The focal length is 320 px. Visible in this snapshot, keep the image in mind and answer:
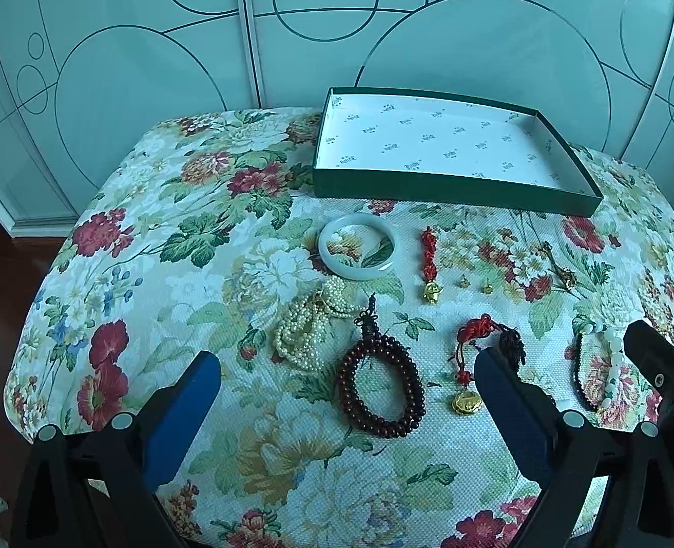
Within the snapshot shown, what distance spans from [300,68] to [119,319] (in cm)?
42.8

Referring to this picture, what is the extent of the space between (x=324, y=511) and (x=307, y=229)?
22.8 cm

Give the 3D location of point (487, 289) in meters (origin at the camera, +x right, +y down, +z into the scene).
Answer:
(0.122, 0.014, 0.236)

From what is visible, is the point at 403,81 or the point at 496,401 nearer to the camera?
the point at 496,401

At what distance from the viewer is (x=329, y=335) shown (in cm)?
22.4

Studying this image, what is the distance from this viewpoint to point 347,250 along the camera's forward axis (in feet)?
0.88

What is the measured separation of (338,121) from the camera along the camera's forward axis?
15.62 inches

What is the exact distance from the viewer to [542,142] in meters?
0.37

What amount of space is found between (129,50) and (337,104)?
1.344ft

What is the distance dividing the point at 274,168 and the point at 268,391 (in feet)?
0.80

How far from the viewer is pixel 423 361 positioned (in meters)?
0.21

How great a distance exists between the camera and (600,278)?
0.24 metres

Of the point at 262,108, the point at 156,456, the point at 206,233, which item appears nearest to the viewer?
the point at 156,456

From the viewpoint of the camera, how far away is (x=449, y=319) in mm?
227

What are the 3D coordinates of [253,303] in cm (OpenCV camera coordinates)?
(-6.6, 2.3, 24.1)

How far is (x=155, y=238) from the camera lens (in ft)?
0.94

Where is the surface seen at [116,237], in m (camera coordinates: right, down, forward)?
(-0.251, -0.039, 0.293)

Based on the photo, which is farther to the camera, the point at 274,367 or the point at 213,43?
the point at 213,43

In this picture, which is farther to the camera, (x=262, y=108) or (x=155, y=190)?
(x=262, y=108)

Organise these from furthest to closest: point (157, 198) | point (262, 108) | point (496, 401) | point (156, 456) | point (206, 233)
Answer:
point (262, 108), point (157, 198), point (206, 233), point (496, 401), point (156, 456)

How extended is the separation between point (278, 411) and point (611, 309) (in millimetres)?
310

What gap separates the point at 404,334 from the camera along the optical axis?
222 mm

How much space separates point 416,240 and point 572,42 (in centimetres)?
44.5
